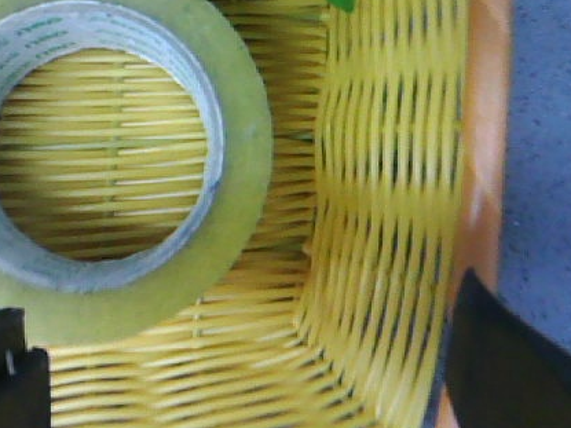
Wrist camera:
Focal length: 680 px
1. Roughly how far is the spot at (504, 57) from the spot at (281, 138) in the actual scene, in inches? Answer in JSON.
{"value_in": 3.3}
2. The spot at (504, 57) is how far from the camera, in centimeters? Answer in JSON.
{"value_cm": 19.5}
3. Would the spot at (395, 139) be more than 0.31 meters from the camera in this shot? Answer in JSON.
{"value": false}
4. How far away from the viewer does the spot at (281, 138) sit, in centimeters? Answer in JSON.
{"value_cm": 24.9}
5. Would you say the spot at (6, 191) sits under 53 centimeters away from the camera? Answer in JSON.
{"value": true}
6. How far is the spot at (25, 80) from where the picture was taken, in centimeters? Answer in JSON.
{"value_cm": 23.2}
